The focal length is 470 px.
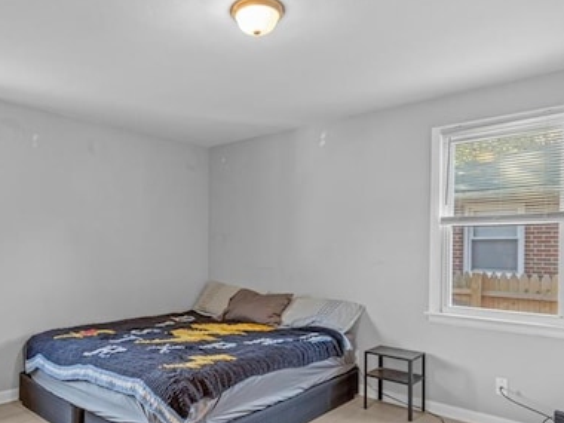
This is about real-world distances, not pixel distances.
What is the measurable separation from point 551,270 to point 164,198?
348 centimetres

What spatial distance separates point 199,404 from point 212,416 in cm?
17

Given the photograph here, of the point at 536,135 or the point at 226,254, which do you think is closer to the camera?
the point at 536,135

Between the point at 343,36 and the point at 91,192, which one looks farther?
the point at 91,192

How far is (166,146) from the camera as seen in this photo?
196 inches

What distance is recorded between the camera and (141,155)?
15.5ft

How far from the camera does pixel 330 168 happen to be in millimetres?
4394

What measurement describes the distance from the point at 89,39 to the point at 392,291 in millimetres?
2854

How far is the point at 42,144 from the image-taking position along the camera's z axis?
388 cm

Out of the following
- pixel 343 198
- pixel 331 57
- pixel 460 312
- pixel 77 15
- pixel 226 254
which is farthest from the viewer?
pixel 226 254

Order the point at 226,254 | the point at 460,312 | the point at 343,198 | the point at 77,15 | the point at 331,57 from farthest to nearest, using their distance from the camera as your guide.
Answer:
the point at 226,254
the point at 343,198
the point at 460,312
the point at 331,57
the point at 77,15

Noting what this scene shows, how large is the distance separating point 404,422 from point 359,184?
76.1 inches

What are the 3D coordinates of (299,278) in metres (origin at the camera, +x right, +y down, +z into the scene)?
(0.15, 0.65, 4.54)

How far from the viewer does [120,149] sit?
178 inches

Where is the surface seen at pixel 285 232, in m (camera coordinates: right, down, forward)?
(0.03, 0.21, 4.67)

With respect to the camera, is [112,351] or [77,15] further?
[112,351]

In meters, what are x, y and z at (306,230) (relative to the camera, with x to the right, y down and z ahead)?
(0.22, 0.19, 4.51)

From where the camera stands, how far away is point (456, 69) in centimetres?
323

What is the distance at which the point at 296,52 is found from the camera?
2901mm

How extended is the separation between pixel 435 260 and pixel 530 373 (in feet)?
3.22

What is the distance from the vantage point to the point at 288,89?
3.54 m

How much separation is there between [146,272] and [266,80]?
7.79ft

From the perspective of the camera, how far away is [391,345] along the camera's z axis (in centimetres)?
388
